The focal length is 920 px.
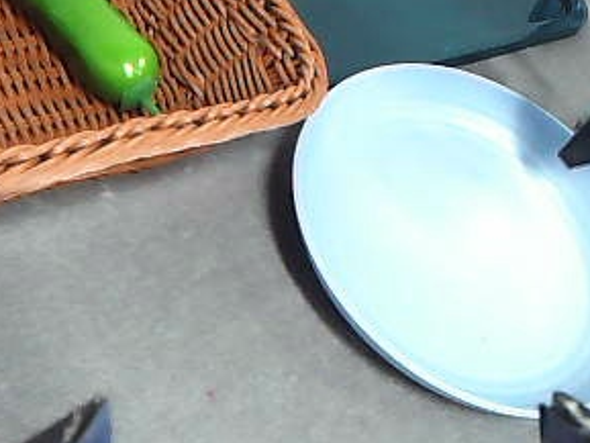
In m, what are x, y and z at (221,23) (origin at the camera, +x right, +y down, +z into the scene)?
(-0.034, -0.091, 0.429)

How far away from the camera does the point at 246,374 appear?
0.378m

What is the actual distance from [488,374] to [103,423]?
0.318 metres

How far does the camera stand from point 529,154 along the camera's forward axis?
509 millimetres

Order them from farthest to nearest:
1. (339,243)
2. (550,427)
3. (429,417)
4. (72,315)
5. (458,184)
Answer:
(458,184) → (339,243) → (429,417) → (72,315) → (550,427)

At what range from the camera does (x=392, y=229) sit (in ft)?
1.468

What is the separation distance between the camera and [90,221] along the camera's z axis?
391 mm

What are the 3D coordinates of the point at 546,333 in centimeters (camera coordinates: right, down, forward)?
(12.2, 5.5, 44.6)

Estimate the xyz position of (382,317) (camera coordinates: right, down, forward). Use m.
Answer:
(0.039, 0.043, 0.414)

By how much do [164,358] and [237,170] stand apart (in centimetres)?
10.6

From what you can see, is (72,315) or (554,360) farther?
(554,360)

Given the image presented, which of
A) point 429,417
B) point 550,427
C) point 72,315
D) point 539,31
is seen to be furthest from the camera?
point 539,31

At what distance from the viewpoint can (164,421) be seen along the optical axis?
354 mm

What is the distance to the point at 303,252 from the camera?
0.424 m

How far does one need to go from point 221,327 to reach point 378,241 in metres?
0.095

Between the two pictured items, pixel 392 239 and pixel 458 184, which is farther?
pixel 458 184

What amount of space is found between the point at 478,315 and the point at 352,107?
0.397ft

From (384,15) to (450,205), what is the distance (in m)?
0.130

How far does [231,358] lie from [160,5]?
0.583 feet

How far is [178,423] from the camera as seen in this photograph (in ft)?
1.167

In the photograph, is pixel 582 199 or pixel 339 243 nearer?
pixel 339 243

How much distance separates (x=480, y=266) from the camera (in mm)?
457

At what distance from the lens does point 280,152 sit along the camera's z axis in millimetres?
452
